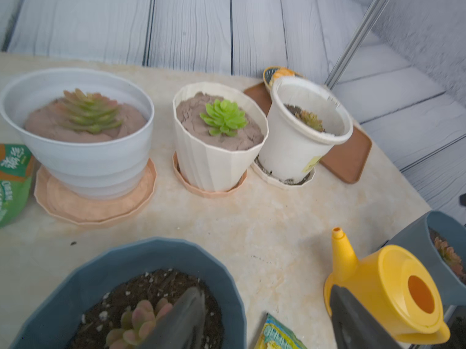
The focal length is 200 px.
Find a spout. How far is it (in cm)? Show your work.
Position in the image: (344, 260)
Opposite edges: (344, 233), (345, 280)
Apparent size = √((345 − 344)² + (280 − 233)²) = 47 px
Actual size ≈ 6.4 cm
Distance from the camera = focal length × actual size ÷ apparent size = 200 × 6.4 ÷ 47 = 27.2 cm
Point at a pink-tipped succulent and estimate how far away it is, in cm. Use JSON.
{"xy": [139, 321], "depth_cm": 16.8}
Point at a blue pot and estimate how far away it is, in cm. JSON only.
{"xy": [49, 328], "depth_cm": 13.7}
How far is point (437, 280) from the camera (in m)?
0.303
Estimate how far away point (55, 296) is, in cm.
13.3
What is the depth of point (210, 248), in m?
0.302
